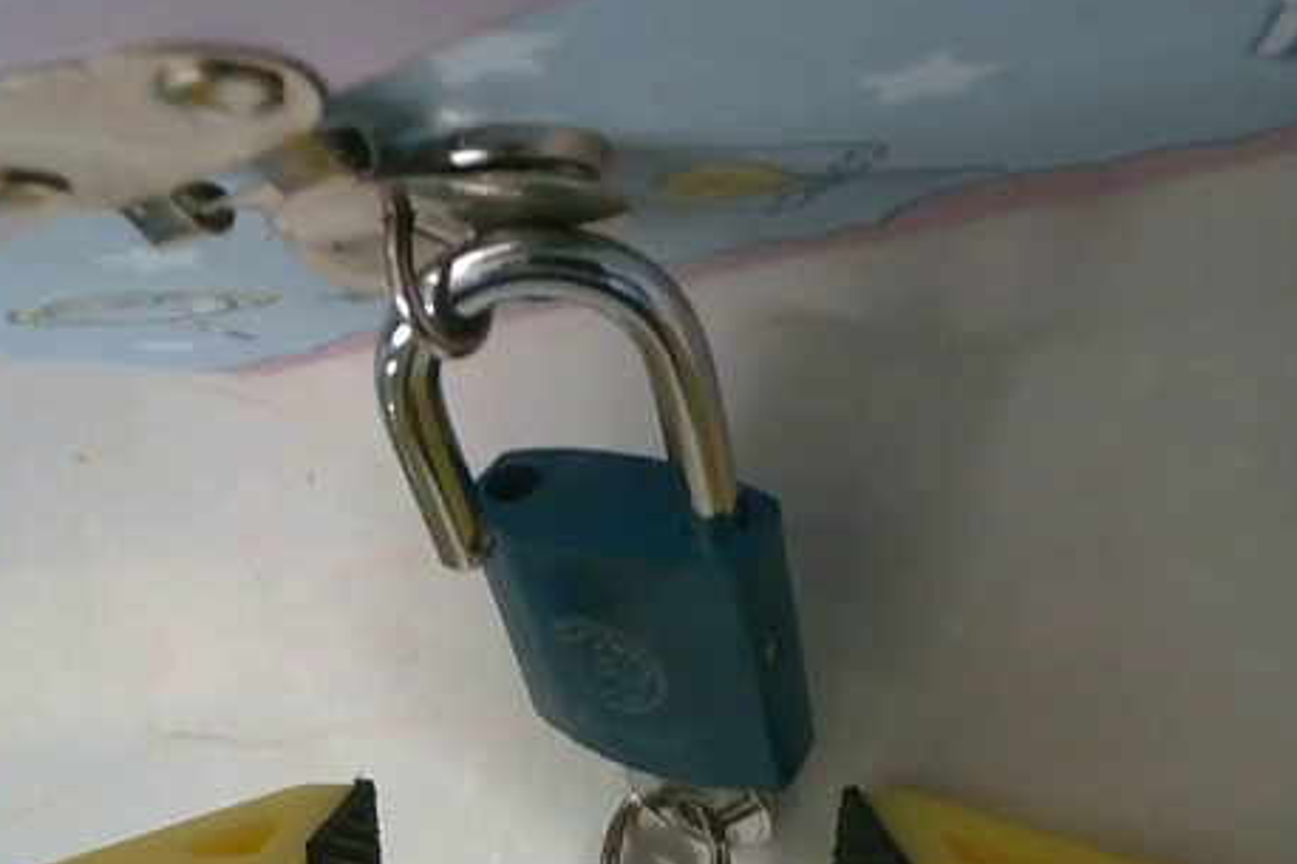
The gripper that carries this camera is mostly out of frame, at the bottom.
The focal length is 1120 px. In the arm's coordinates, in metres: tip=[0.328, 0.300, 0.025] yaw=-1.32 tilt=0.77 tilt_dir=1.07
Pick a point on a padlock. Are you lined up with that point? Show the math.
Padlock: at (644, 630)
Spot straight below the gripper: (669, 815)
Offset right in the picture ≈ 0.007 m (as if seen from straight overhead; perspective puts the point's pixel left of the landing spot)
Offset up in the picture ≈ 0.020 m
Picture right, in the arm's axes = (cos(yaw), sin(yaw)) = (cos(-1.32), sin(-1.32)) = (0.248, -0.969)
Picture up, in the arm's axes = (-sin(yaw), cos(yaw)) = (0.969, 0.248)
Move = offset right × picture right + offset up × picture up = 0.007 × (0.248, -0.969) + 0.020 × (0.969, 0.248) = (0.021, -0.002) m
Goal = tip + move = (0.328, 0.300) + (0.021, -0.002) = (0.349, 0.298) m
Length of the move = √(0.021² + (-0.002)²) = 0.021 m
Lined up (within 0.02 m)? 0.021 ≥ 0.02, so no
